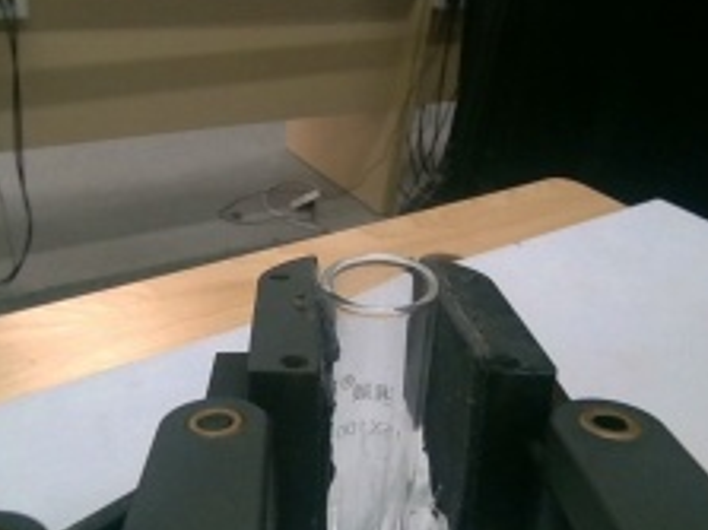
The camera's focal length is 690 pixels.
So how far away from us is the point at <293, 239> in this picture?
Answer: around 192.7 centimeters
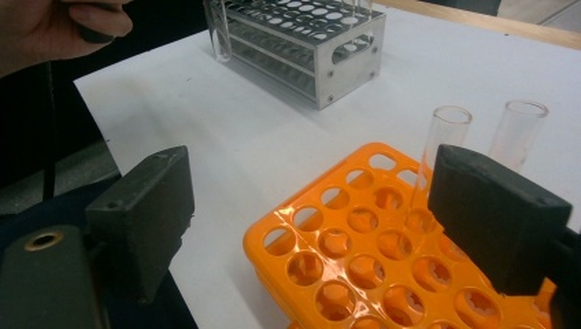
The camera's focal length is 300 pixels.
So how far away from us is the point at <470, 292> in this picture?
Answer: around 14.0 centimeters
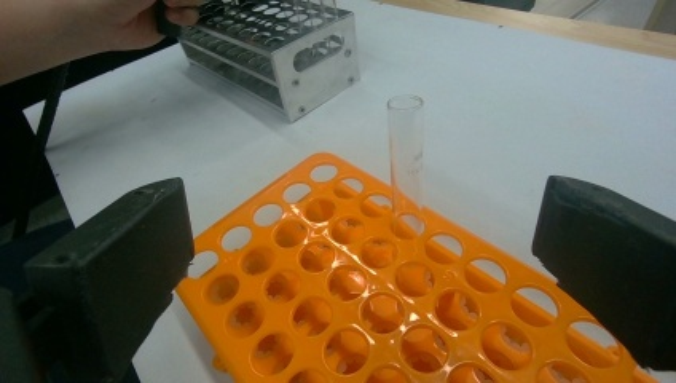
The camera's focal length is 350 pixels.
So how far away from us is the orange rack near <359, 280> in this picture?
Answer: around 16.7 centimeters
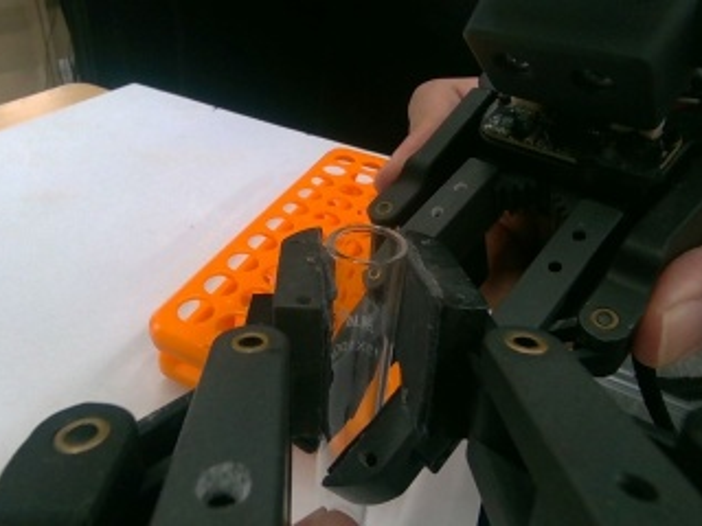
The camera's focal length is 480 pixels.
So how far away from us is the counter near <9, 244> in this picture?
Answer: around 31.4 centimeters
